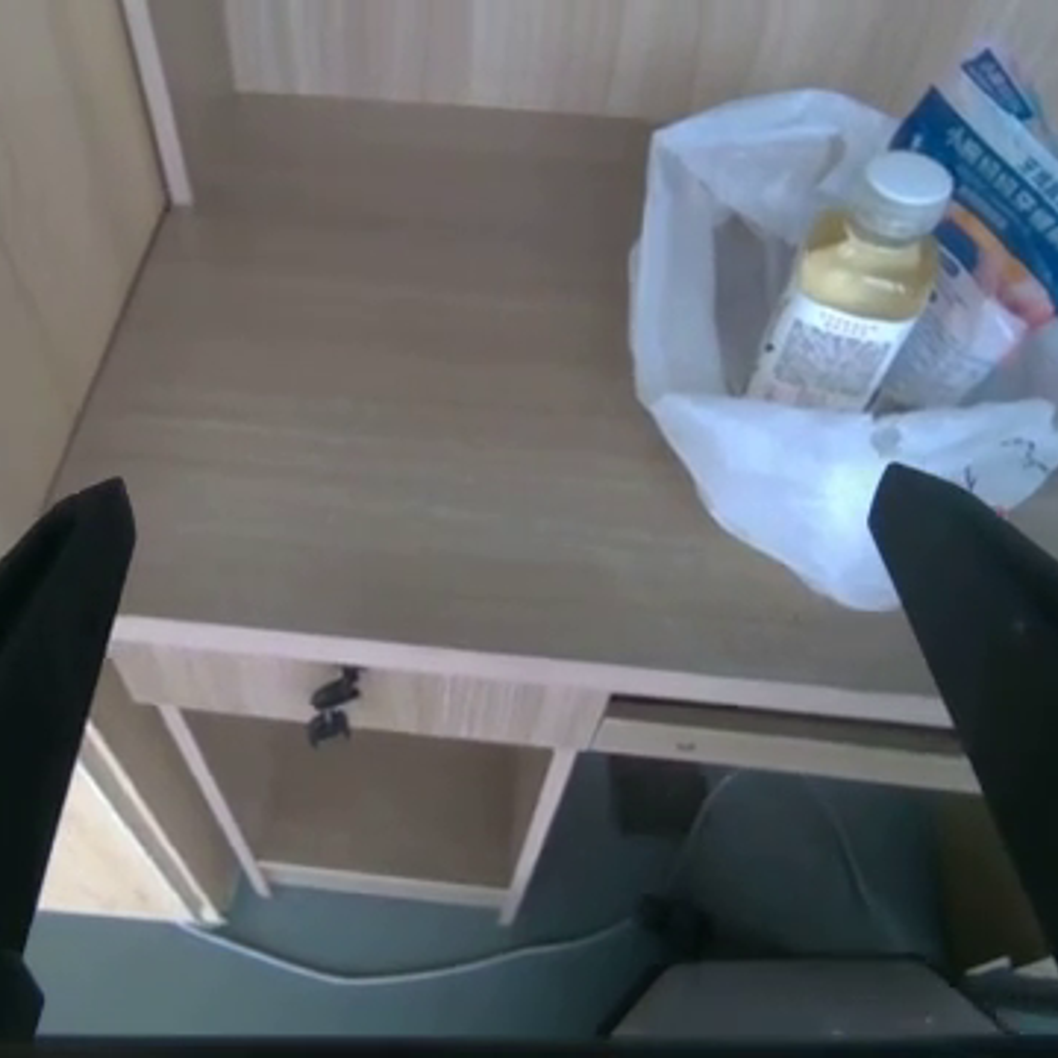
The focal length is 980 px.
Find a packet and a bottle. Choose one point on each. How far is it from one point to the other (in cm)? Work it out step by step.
Packet: pixel (1050, 224), depth ≈ 47.3 cm
Bottle: pixel (862, 280), depth ≈ 44.8 cm
Offset across the image ≈ 10.9 cm
Depth offset = 47.3 - 44.8 = 2.5 cm
Total distance = √(offset across the image² + depth offset²) = √(10.9² + 2.5²) = 11.2 cm
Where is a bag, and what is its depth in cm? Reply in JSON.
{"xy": [756, 160], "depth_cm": 60.0}
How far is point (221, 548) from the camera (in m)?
0.522
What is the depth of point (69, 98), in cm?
52.0
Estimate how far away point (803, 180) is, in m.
0.599
